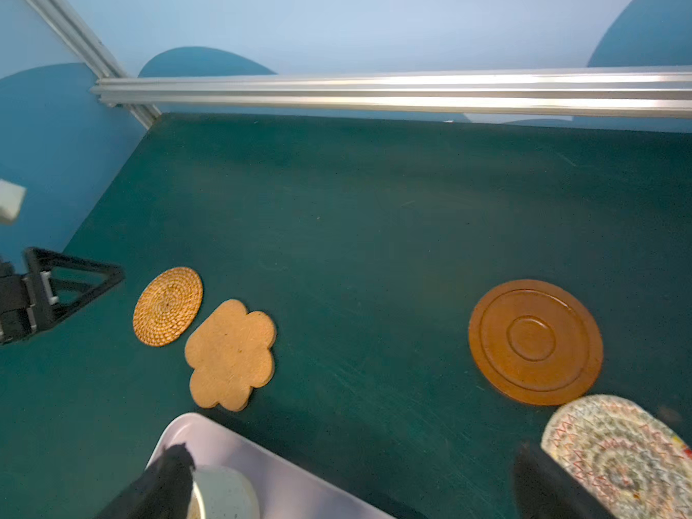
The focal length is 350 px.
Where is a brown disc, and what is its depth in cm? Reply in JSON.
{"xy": [534, 335], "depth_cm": 32.5}
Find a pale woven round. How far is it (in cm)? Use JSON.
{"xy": [616, 449], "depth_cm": 27.0}
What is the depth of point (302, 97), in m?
0.484
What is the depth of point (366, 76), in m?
0.445
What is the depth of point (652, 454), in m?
0.263
